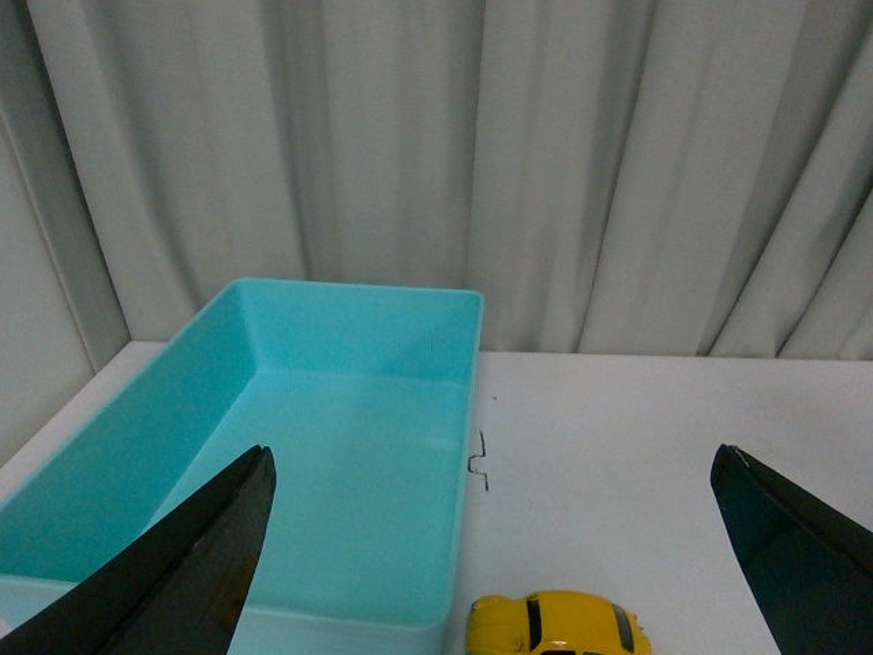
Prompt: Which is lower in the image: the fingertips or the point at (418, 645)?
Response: the point at (418, 645)

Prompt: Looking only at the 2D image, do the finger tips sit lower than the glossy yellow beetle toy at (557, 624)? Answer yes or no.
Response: no

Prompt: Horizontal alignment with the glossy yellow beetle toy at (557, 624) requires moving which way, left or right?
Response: right

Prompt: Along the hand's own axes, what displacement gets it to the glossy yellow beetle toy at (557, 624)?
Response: 0.058 metres to the right / 0.218 metres down / 0.101 metres forward

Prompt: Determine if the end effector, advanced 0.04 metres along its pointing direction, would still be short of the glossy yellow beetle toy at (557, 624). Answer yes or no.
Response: yes

